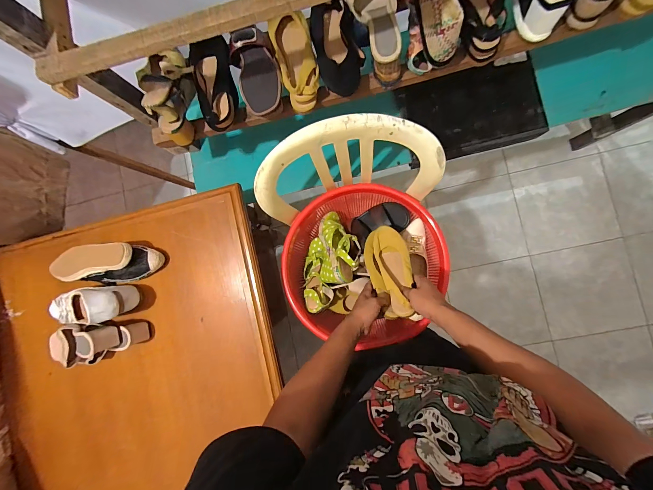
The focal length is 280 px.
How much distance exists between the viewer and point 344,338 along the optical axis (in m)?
0.53

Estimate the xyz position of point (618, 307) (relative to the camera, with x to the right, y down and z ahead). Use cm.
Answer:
(126.3, 27.2, 119.8)

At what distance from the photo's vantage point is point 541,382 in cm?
37.0

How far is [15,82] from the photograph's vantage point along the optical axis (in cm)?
61.9

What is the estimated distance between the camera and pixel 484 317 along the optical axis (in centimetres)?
129.7

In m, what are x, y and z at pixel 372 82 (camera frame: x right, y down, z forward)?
(0.100, -0.351, 0.601)

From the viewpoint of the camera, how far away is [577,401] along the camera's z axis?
0.34m

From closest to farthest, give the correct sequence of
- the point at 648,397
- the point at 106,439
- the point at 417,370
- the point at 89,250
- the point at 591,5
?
1. the point at 417,370
2. the point at 591,5
3. the point at 89,250
4. the point at 106,439
5. the point at 648,397

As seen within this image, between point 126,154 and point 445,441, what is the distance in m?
1.88

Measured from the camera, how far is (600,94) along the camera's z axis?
73.3cm

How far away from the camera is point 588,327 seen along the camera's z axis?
47.52 inches

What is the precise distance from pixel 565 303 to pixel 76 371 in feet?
5.94

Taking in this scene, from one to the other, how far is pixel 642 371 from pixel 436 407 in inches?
60.93

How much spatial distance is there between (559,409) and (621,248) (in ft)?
4.35

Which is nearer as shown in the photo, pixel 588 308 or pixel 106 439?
pixel 106 439

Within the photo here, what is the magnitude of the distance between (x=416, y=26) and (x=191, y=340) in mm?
862

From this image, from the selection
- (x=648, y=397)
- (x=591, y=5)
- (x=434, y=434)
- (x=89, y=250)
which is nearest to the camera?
(x=434, y=434)

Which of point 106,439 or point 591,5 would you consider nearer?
point 591,5

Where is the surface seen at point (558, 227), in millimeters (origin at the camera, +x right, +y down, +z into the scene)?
(1040, -79, 1243)

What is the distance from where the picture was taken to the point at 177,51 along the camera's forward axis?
0.61 m

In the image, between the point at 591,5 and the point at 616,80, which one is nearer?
the point at 591,5

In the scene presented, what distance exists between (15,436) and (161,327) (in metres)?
0.54

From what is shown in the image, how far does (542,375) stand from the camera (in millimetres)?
373
